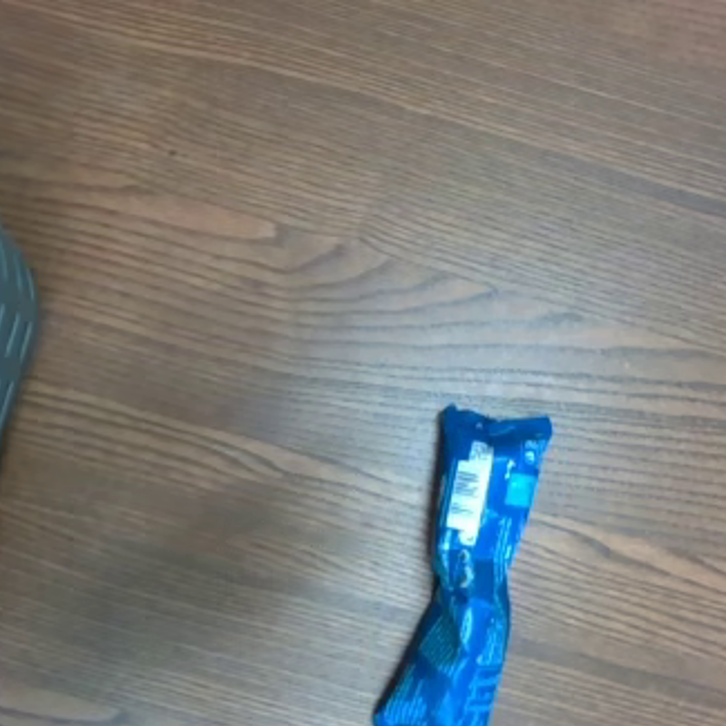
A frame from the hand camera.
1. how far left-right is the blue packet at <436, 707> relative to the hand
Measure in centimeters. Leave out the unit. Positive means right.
3.9
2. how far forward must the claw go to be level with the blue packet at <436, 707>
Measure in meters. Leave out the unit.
0.203
